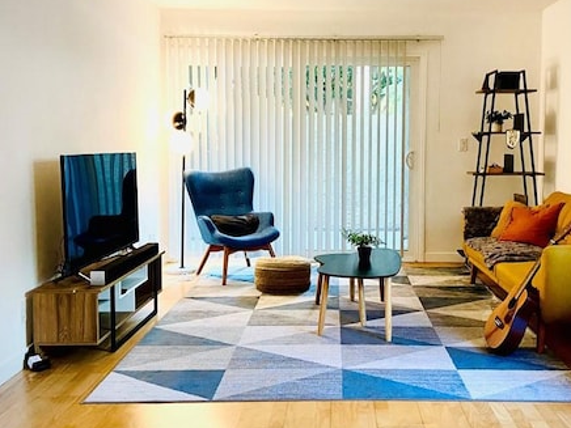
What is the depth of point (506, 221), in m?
5.17
